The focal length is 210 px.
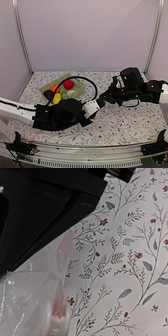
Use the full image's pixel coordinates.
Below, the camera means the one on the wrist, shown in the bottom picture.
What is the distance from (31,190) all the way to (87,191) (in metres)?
0.028

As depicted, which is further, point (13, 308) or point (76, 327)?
point (76, 327)

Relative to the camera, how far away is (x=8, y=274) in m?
0.117

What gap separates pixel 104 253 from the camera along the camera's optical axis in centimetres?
38.4

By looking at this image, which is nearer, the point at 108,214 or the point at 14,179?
the point at 14,179

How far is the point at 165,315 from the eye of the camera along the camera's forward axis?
0.917ft

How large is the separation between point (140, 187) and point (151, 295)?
0.261 m

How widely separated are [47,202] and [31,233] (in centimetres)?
1.9

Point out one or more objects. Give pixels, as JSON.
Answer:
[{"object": "clear zip-top bag", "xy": [11, 304]}, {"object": "pink zipper", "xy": [56, 299]}]

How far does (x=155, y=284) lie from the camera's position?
0.313m

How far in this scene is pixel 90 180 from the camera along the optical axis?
0.088m

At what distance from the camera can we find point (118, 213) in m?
0.428

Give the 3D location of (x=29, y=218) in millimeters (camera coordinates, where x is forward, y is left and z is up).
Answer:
(84, 23, 14)

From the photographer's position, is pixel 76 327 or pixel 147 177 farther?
pixel 147 177

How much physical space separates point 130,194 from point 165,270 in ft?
0.681

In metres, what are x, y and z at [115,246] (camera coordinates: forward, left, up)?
(0.383, -0.060, 0.010)

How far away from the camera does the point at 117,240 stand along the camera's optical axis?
390mm

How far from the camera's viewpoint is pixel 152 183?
0.443m
